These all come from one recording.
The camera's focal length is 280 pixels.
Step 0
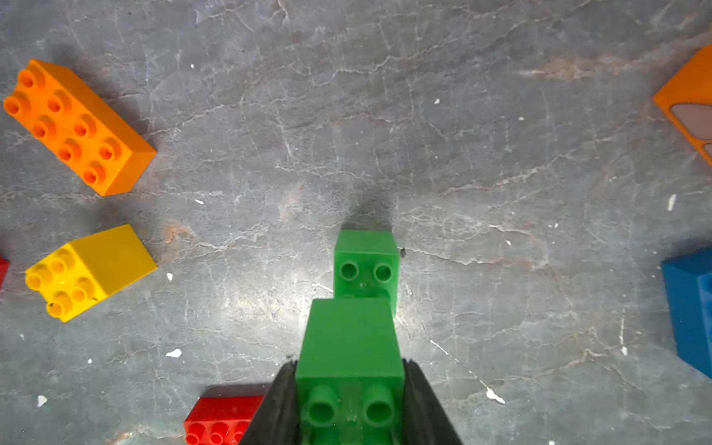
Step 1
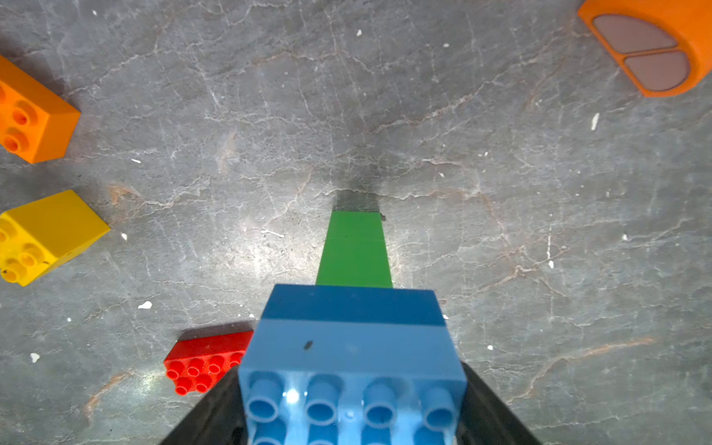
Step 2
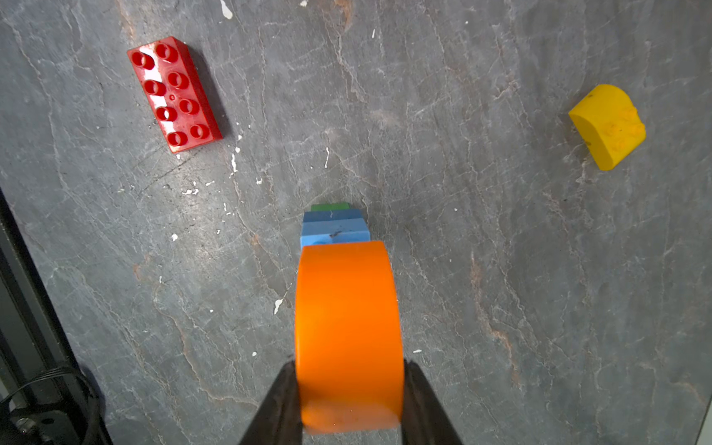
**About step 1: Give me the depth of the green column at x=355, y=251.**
Somewhere near 0.141 metres.

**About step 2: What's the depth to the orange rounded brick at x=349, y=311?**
Roughly 0.088 metres from the viewpoint.

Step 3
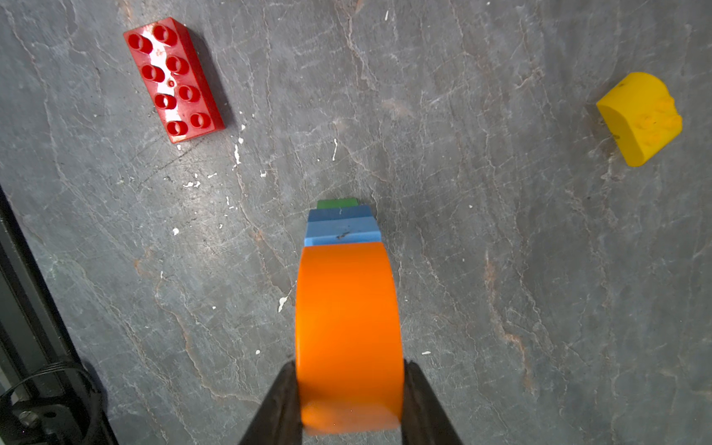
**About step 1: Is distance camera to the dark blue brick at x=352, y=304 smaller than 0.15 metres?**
yes

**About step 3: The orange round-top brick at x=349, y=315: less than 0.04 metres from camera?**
no

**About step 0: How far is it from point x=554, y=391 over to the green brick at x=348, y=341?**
Estimated: 0.179 metres.

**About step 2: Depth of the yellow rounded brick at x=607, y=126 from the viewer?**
That's 0.228 metres.

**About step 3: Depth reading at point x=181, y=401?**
Maybe 0.273 metres.

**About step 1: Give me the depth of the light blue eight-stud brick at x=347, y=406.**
Somewhere near 0.080 metres.

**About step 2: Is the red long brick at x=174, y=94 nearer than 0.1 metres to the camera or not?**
no

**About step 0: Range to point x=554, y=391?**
Point x=554, y=391 sits about 0.190 metres away.

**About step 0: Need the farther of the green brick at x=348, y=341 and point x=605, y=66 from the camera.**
I think point x=605, y=66.

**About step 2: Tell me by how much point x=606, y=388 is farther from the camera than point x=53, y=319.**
0.106 metres.

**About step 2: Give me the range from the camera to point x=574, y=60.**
About 0.228 metres.

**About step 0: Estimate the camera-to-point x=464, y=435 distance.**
Roughly 0.200 metres.

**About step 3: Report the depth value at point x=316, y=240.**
Around 0.119 metres.

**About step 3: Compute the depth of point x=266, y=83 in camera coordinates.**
Around 0.195 metres.

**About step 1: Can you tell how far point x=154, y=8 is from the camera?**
The camera is 0.140 metres from point x=154, y=8.

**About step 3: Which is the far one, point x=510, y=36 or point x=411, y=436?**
Looks like point x=510, y=36.

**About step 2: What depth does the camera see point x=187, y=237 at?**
It's about 0.232 metres away.

